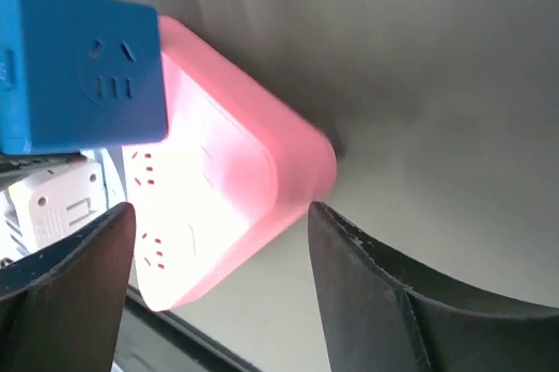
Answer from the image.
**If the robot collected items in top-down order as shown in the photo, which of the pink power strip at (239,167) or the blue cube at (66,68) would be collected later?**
The pink power strip.

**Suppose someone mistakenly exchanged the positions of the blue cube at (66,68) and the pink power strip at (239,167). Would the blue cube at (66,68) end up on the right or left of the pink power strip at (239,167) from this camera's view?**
Right.

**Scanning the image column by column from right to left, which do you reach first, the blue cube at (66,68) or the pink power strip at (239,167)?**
The pink power strip.

